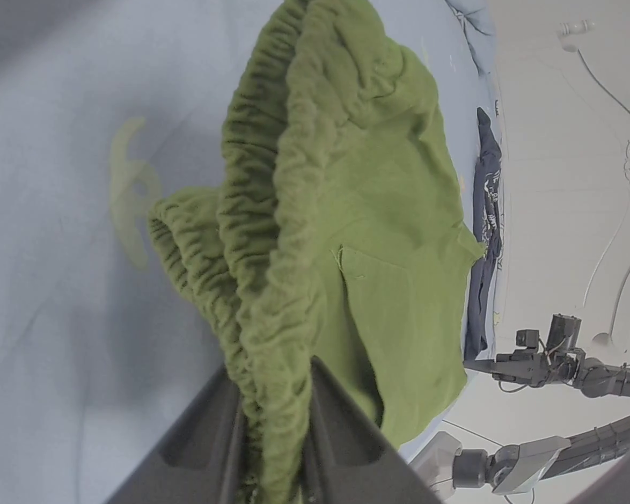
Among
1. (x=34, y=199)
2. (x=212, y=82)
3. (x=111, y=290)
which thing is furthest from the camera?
(x=212, y=82)

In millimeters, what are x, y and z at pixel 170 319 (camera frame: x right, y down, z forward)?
(-60, 30, 106)

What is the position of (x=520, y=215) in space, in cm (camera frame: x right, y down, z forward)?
(78.4, -11.6, 93.8)

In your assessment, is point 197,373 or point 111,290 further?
point 197,373

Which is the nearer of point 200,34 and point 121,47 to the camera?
point 121,47

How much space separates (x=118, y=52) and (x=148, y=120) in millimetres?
31

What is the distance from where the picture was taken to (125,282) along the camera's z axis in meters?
0.090

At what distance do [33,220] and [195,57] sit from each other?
0.096 metres

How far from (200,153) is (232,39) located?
65mm

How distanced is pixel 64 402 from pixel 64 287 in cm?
4.7

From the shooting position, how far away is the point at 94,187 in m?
0.077

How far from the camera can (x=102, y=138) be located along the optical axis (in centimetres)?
7.6

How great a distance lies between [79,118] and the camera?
0.069 metres

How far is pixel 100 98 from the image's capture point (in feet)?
0.238

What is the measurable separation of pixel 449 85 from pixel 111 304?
1.866 ft

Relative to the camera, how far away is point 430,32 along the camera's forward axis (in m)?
0.366

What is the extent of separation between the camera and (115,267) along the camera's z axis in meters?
0.086

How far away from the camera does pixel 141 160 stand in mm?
89

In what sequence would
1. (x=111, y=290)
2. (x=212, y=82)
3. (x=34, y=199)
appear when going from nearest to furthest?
(x=34, y=199)
(x=111, y=290)
(x=212, y=82)

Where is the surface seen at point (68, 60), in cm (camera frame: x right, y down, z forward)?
(-8.6, -6.7, 6.0)

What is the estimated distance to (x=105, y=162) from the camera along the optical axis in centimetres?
7.9

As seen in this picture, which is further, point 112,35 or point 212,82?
point 212,82

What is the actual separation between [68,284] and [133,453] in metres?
0.084
